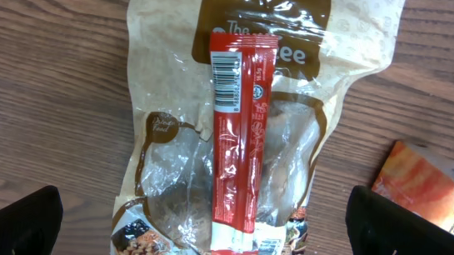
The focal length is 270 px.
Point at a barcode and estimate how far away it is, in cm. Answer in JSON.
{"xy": [225, 59], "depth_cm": 13.8}
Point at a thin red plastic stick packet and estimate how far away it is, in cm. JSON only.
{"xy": [243, 53], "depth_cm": 13.6}
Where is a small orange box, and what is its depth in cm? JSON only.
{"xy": [421, 177], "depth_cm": 15.6}
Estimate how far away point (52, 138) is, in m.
0.208
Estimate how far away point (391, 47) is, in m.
0.153
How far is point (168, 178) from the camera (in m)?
0.185
